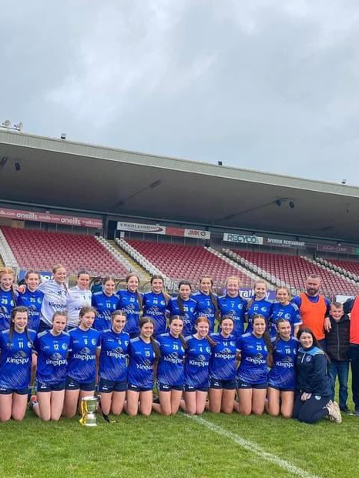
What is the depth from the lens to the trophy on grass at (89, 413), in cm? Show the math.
Edge pixels: (89, 396), (88, 426)
True span parallel to the image plane ~ 34.3 cm
Apparent span = sqrt((89 - 88)**2 + (426 - 396)**2) = 30 px
Focal length ~ 460 px
Depth = focal length * true span / apparent span = 460 * 34.3 / 30 = 525.9 cm
